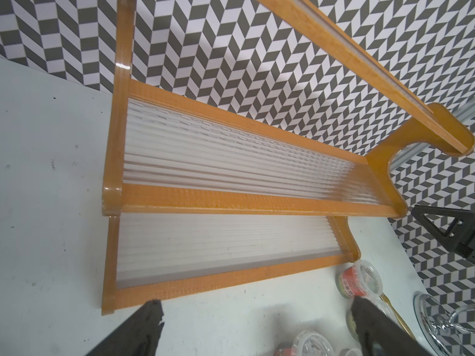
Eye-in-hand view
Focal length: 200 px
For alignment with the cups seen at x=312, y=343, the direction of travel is right.
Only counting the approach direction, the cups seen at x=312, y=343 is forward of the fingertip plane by 9.4 centimetres.
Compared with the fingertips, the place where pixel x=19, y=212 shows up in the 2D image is higher.
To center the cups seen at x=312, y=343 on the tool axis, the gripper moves 9.0 centimetres to the right and 21.2 centimetres down.
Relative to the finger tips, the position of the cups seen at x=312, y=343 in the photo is lower.
